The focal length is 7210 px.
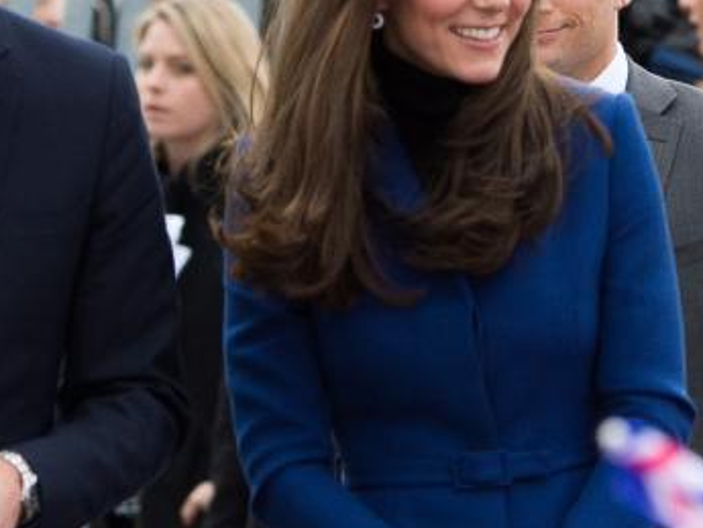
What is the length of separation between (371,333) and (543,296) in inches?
7.9

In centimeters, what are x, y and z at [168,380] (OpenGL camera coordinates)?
(-23, -14, -887)

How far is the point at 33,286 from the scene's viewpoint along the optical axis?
27.9 feet

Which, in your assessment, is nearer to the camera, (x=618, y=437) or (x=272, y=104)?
(x=618, y=437)

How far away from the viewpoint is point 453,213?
817 centimetres

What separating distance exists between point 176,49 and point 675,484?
886cm

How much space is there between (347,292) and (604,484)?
1.22 ft

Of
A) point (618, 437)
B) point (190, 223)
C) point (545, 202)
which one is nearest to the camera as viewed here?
point (618, 437)

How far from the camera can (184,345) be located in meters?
12.7

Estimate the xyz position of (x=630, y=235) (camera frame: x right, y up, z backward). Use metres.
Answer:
(0.32, 0.03, -8.35)

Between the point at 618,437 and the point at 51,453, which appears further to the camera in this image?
the point at 51,453

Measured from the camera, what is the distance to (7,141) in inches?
337

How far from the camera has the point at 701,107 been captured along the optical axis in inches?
378

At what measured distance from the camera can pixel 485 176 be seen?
8225mm

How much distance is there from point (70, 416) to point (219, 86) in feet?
15.9

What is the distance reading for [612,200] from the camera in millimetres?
8378

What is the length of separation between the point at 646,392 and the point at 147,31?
18.1 feet

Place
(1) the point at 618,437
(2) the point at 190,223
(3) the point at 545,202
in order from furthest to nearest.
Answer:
1. (2) the point at 190,223
2. (3) the point at 545,202
3. (1) the point at 618,437

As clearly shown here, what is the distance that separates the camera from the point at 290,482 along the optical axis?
27.2ft

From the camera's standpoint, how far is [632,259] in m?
8.34

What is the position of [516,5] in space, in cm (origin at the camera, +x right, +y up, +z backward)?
(19, 30, -831)

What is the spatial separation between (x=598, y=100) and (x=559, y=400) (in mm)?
415

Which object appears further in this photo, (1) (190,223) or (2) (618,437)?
(1) (190,223)
